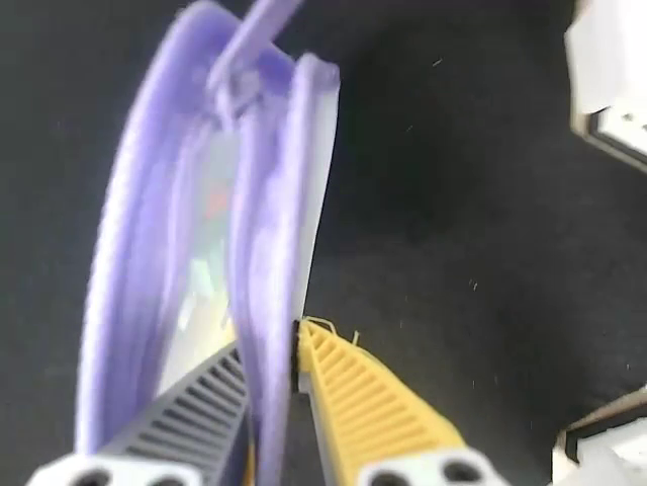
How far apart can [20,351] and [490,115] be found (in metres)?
0.415

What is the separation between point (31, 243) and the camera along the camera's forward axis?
0.377m

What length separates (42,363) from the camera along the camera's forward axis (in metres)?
0.393

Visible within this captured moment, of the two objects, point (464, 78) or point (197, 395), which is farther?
point (464, 78)

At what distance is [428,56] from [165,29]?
174 millimetres

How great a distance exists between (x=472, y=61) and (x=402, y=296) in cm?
13.8

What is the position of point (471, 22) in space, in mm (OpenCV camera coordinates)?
(85, -115, 247)

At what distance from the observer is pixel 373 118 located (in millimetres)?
271

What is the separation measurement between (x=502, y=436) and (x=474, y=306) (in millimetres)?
80

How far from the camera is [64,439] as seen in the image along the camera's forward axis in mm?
397

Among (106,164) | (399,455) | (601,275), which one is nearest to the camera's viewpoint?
(399,455)

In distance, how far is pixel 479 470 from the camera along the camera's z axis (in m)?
0.073

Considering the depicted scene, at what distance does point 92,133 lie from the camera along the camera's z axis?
0.341 metres

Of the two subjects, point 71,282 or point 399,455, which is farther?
point 71,282

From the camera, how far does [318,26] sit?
27.3 cm

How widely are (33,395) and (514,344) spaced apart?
39.2cm

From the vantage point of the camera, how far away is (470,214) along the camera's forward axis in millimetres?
260

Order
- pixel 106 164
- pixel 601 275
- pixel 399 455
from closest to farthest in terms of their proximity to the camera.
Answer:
pixel 399 455
pixel 601 275
pixel 106 164

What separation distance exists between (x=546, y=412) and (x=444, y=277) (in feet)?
0.310

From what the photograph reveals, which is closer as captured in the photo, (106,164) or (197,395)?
(197,395)

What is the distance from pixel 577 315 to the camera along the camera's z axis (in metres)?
0.249

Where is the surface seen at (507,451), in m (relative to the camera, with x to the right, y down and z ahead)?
(0.116, 0.126, 0.273)

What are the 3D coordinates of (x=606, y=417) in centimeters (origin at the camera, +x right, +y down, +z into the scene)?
(15.6, 9.6, 24.5)
